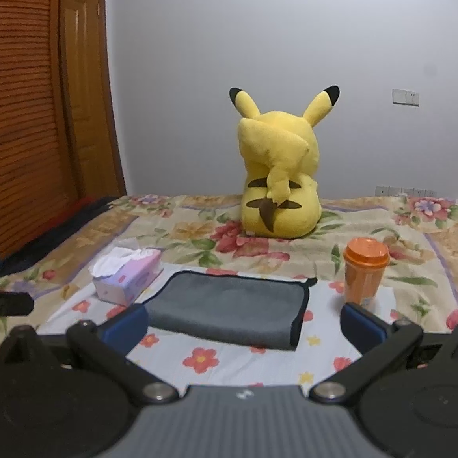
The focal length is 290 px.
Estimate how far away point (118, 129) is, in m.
1.94
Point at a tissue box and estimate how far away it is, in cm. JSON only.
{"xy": [120, 288], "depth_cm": 54.0}
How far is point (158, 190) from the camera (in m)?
2.08
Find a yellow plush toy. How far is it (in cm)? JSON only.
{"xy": [278, 142], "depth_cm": 72.0}
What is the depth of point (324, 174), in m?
1.74
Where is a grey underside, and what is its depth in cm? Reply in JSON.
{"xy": [236, 309], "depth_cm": 52.4}
